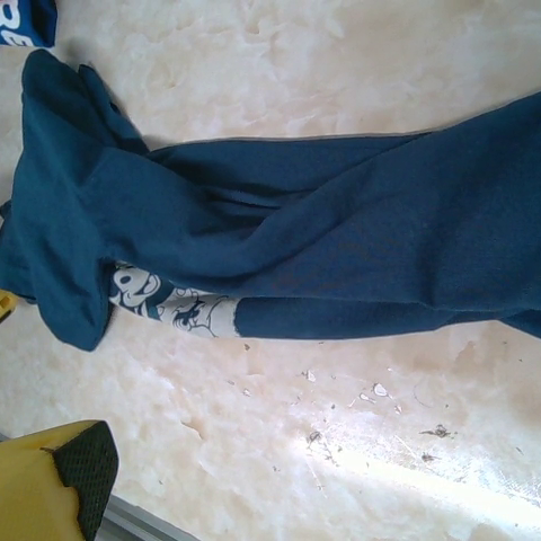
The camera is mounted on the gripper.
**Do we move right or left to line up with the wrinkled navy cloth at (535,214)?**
For the wrinkled navy cloth at (535,214), it's right.

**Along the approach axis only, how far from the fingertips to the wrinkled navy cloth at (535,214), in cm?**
Approximately 11.2 centimeters.

